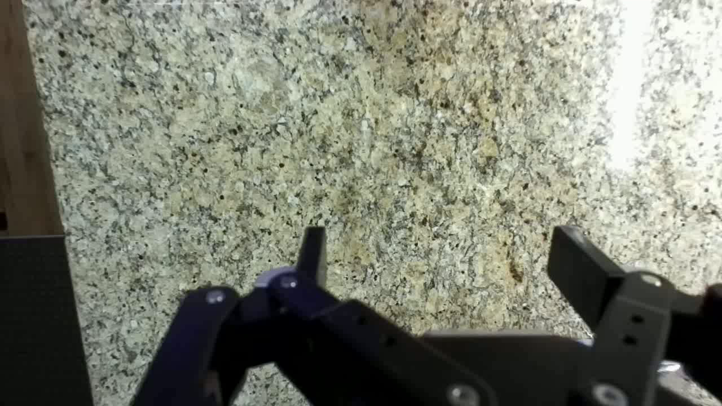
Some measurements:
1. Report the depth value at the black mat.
1.349 meters
